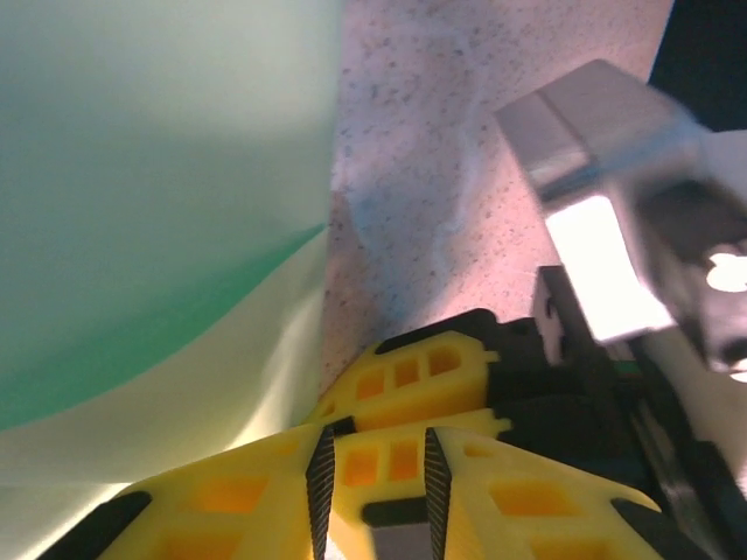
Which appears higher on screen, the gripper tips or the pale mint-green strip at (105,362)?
the pale mint-green strip at (105,362)
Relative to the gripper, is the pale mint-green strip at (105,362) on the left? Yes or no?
yes
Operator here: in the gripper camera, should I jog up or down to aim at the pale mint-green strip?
up
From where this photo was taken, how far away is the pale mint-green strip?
0.077 m
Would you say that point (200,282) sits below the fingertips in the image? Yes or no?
no
